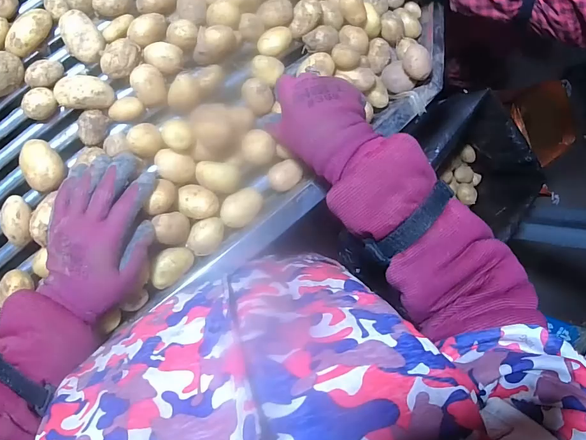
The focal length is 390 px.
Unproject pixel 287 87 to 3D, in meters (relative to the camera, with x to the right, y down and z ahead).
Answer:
(-0.005, -0.139, 0.397)

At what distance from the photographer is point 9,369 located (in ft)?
0.90

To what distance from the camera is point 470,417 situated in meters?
0.16

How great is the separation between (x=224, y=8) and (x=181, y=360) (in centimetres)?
38.9

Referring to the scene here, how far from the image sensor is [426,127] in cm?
62.2

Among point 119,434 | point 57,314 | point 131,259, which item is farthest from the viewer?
point 131,259

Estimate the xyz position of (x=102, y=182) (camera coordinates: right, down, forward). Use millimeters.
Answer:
(-184, -33, 346)

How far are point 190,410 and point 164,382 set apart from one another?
0.03 metres

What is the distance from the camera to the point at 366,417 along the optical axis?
14.8 cm

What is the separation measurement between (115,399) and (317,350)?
0.12m

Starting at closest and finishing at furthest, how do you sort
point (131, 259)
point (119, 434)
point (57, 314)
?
point (119, 434), point (57, 314), point (131, 259)

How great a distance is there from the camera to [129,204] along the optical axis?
0.35 m

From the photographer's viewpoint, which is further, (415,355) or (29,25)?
(29,25)

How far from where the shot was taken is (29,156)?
13.45 inches

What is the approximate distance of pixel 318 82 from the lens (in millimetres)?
389

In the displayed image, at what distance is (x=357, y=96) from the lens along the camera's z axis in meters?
0.39

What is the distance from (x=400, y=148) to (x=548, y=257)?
102.6 centimetres

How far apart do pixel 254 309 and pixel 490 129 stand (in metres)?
0.73

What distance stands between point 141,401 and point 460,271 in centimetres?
27.8

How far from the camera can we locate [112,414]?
0.588 feet

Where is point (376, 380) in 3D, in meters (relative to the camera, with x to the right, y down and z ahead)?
(0.040, 0.074, 0.168)

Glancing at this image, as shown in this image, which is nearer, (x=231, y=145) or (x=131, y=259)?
(x=131, y=259)
